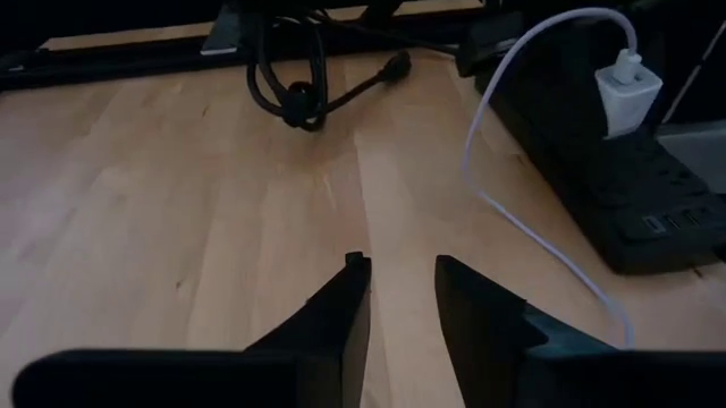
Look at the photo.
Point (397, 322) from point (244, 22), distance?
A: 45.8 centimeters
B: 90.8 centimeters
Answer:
A
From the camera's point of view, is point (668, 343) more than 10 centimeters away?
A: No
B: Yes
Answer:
B
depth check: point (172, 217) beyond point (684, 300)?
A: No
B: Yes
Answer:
B
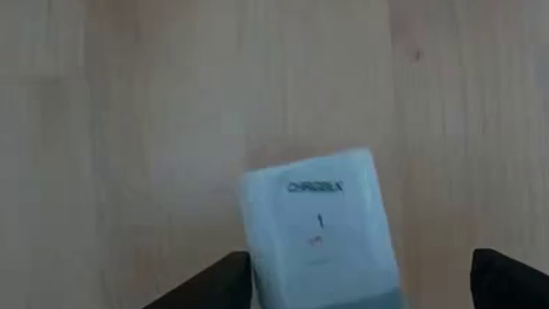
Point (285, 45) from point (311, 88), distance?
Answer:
1.4 centimeters.
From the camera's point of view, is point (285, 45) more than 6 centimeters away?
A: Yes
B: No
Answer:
A
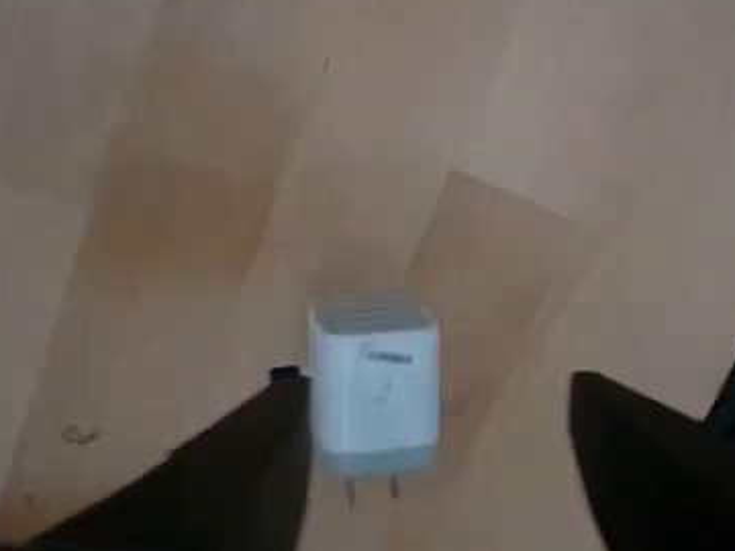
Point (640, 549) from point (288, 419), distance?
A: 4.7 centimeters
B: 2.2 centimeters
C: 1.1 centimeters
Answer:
A
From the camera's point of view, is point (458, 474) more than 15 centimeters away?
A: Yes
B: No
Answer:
A
